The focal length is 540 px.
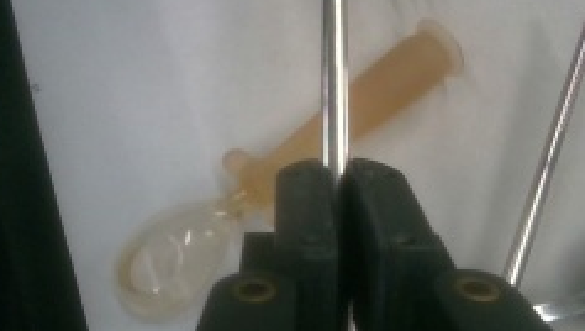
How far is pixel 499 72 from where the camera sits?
182mm

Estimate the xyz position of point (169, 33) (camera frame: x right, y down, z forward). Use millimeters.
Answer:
(-42, -45, 181)

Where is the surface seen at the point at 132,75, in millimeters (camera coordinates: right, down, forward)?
(-53, -30, 178)

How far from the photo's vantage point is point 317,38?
182 mm

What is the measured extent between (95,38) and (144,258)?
0.078 meters

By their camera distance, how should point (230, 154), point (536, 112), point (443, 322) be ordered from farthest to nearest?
1. point (536, 112)
2. point (230, 154)
3. point (443, 322)

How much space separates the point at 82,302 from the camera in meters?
0.162

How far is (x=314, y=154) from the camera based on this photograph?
16.2cm

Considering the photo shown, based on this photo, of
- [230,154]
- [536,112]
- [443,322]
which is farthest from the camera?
[536,112]

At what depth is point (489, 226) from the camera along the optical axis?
0.562ft

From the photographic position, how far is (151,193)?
170 mm

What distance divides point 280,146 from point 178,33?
56mm

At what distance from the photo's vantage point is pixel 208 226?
0.155 meters

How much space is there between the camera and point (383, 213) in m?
0.082

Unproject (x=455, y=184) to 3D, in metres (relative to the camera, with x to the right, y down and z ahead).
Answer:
(0.053, 0.006, 0.174)

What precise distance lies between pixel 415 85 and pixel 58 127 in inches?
4.52

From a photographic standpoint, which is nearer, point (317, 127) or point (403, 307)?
point (403, 307)

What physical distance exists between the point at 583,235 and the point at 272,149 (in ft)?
0.339

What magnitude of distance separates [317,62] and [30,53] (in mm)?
96

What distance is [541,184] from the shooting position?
0.174 metres

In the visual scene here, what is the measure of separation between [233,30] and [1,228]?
0.117 m

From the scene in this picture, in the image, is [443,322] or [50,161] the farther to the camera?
[50,161]

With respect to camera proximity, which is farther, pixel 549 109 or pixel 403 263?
pixel 549 109
